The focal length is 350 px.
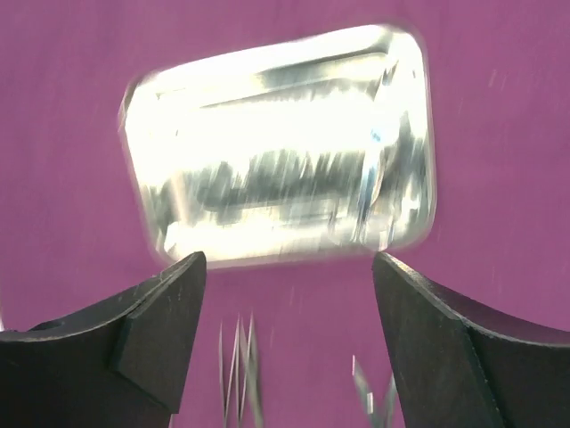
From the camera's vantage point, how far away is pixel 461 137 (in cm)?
26.5

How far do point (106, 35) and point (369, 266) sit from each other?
298 mm

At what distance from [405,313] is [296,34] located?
237mm

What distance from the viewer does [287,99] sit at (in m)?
0.28

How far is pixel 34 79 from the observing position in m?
0.32

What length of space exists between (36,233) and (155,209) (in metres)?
0.14

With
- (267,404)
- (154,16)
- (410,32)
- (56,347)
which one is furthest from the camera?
(267,404)

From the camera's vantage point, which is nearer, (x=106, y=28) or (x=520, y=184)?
(x=520, y=184)

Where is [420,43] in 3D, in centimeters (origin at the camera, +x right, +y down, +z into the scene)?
(9.5, -13.0, 25.5)

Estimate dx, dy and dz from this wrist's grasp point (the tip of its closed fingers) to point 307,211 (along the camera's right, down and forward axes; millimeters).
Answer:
(15, -25, 149)

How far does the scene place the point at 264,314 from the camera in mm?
327

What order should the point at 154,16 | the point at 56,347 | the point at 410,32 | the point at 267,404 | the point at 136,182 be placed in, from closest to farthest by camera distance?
the point at 56,347, the point at 410,32, the point at 154,16, the point at 136,182, the point at 267,404

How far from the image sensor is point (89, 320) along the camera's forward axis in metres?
0.08

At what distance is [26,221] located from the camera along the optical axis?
35.3 cm

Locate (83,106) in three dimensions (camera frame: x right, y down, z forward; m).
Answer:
(-0.189, -0.102, 0.314)

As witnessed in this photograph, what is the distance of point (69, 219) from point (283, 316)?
0.761 ft

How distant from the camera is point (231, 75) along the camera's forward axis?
28.4 centimetres

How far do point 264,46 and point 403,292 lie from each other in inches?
9.29

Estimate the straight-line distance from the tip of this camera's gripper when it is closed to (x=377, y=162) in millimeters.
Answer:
160

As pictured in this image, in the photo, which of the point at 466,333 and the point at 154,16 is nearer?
the point at 466,333

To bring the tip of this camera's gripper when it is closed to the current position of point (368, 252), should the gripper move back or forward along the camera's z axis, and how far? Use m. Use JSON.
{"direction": "forward", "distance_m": 0.147}

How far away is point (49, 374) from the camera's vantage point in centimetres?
5.4

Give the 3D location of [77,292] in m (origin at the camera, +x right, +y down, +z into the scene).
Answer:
(-0.224, 0.076, 0.361)

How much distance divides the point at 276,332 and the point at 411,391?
23.8 cm

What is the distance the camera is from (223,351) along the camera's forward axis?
34.4 cm

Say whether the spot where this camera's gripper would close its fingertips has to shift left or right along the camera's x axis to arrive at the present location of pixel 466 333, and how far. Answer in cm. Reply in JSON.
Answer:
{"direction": "right", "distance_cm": 3.7}

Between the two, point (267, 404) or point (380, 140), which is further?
point (267, 404)
